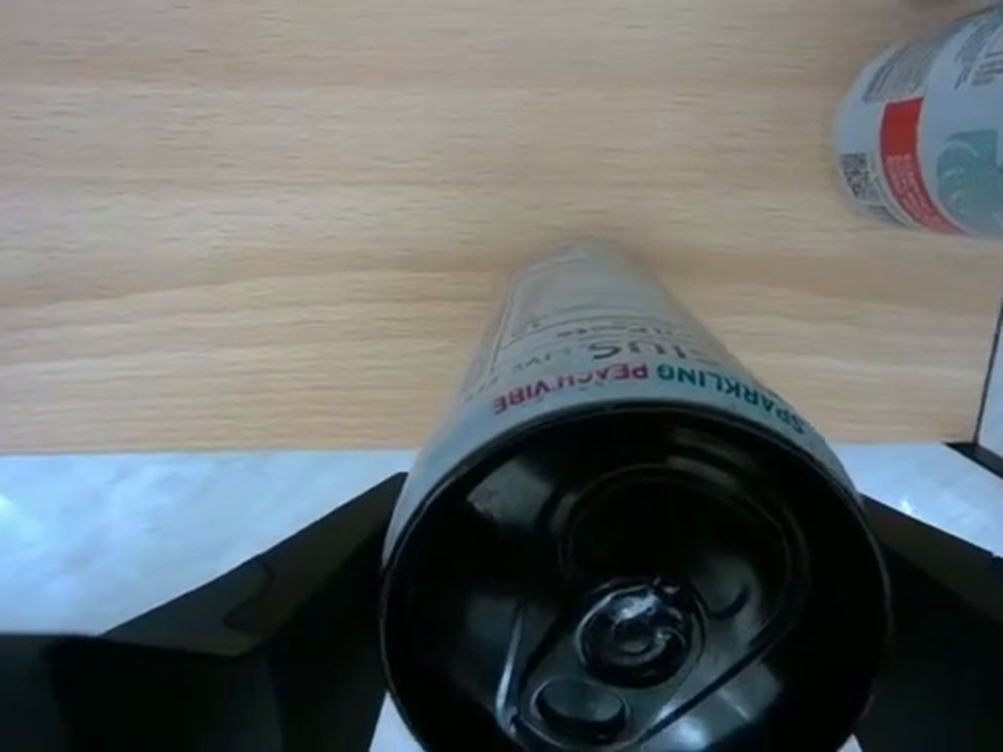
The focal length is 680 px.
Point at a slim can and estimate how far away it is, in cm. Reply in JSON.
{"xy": [636, 592], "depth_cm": 7.1}
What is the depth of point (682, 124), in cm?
20.3
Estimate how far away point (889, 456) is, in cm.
29.4
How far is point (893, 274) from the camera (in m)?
0.221
